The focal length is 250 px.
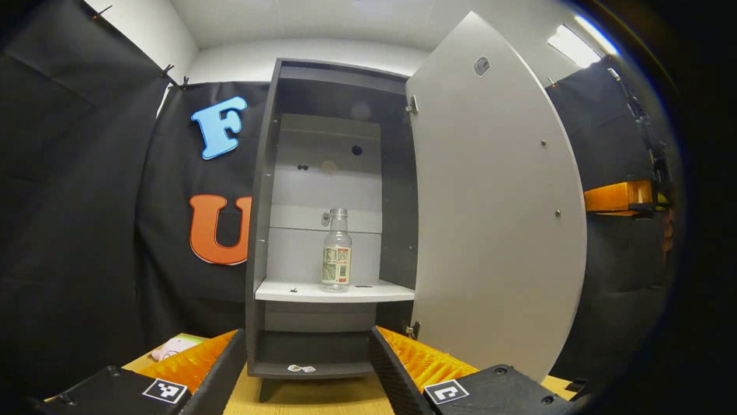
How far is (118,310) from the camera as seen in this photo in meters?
0.485

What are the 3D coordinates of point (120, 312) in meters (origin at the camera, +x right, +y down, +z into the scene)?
(-0.907, 0.450, 0.495)

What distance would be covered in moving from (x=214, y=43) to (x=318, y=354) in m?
2.537

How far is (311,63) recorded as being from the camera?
1.791ft

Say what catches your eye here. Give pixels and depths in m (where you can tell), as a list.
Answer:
- grey cabinet (264, 197)
- white shelf (295, 292): 0.437 m
- clear bottle (337, 250)

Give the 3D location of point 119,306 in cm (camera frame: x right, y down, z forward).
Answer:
(-90.6, 42.3, 49.9)

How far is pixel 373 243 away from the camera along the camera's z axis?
0.755 metres

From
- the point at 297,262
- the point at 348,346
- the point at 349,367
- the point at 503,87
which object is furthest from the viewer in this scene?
the point at 297,262

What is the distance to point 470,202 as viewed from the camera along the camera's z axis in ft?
1.231

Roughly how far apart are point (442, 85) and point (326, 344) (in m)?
0.750

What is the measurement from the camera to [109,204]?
518mm

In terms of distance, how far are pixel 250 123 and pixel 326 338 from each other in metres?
0.997

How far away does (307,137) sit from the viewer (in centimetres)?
76.2

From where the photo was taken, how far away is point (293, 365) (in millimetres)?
416

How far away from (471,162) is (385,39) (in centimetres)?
207.1

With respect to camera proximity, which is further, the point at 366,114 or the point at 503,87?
the point at 366,114

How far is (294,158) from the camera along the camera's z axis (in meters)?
0.732

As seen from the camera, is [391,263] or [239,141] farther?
[239,141]
